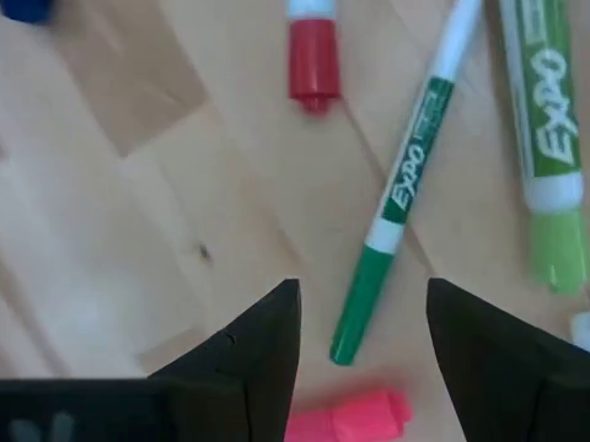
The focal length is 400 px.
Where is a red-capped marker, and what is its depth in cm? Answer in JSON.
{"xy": [314, 43], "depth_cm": 12.3}
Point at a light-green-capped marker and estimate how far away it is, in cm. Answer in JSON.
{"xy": [546, 135], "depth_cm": 11.7}
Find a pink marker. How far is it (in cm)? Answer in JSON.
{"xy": [349, 418], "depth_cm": 14.9}
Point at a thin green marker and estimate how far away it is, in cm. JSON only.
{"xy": [398, 197], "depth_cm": 13.4}
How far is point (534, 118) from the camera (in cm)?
11.8
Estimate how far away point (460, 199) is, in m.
0.138
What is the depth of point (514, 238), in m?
0.138
